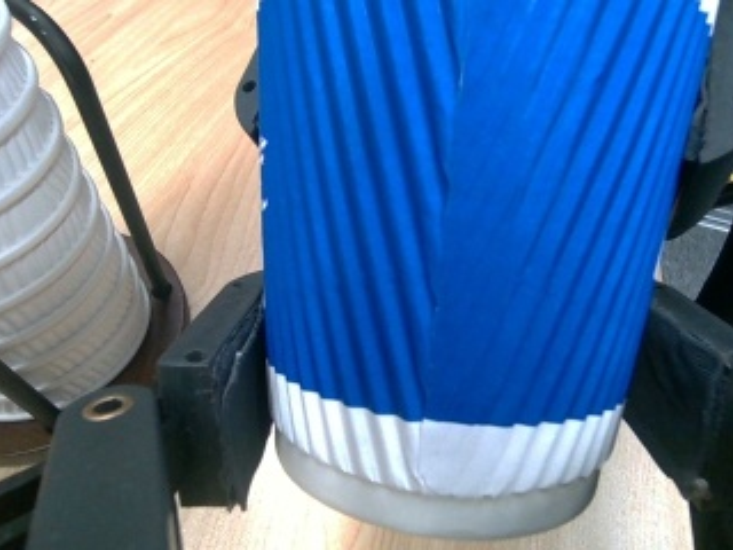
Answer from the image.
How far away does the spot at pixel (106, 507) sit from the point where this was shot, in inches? 2.0
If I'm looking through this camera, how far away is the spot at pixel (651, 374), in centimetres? 7.8
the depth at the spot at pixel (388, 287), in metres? 0.058
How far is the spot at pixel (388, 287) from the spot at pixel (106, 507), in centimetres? 3.7
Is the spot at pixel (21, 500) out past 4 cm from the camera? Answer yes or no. Yes
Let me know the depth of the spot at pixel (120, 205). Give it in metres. 0.176
